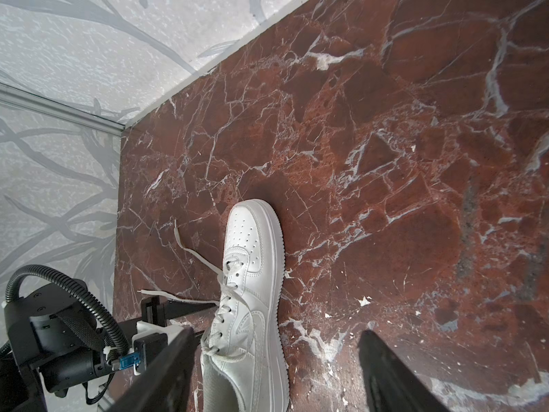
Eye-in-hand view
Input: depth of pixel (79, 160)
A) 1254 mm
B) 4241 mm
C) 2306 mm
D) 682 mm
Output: D
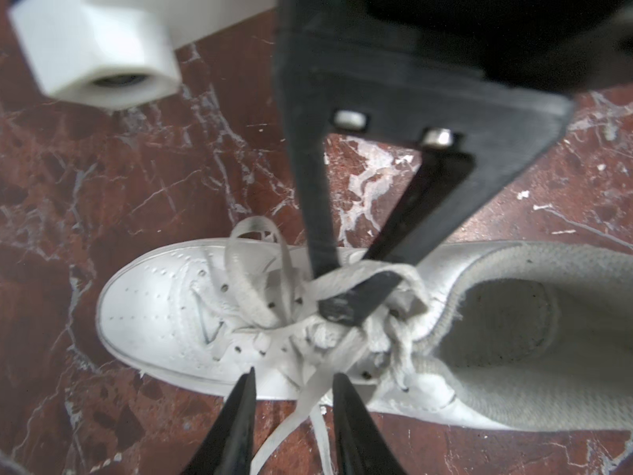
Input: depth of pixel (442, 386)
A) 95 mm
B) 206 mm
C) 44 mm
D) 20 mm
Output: A
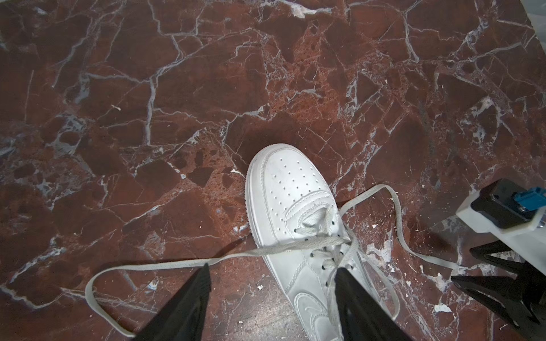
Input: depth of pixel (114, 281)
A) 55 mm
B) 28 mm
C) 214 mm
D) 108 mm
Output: C
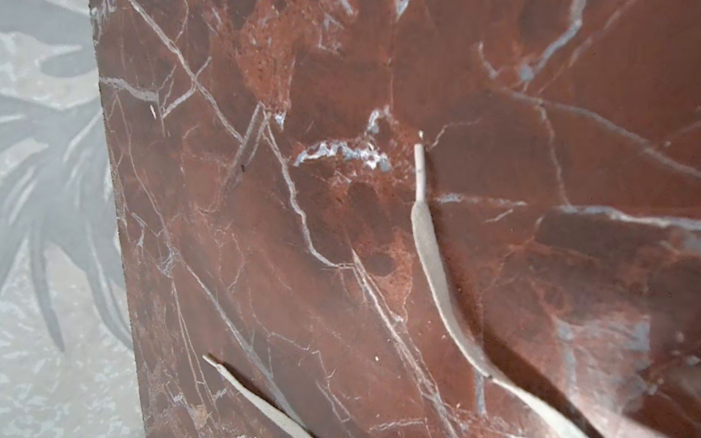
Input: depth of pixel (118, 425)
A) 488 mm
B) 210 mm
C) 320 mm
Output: A
